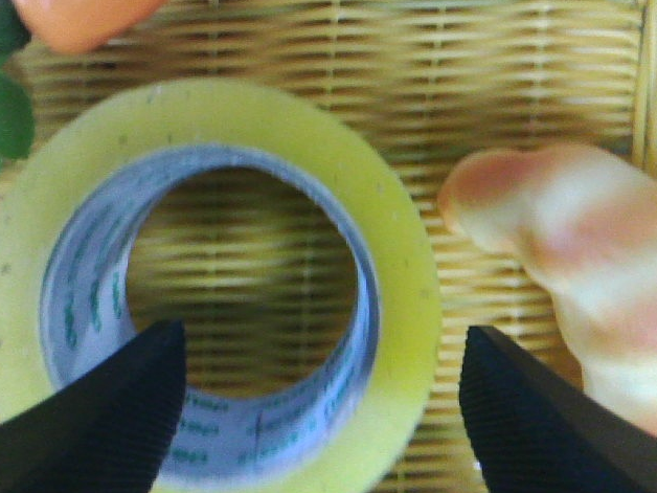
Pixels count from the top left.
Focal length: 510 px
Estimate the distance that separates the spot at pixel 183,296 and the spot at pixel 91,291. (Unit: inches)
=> Around 1.4 in.
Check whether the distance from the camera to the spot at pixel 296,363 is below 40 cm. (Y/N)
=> Y
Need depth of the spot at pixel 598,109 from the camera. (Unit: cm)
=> It's 16.3 cm away.
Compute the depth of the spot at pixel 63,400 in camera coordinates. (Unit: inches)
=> Depth: 3.1 in.
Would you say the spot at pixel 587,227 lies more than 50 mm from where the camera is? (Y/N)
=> Y
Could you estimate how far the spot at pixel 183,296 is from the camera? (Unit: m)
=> Approximately 0.170 m.
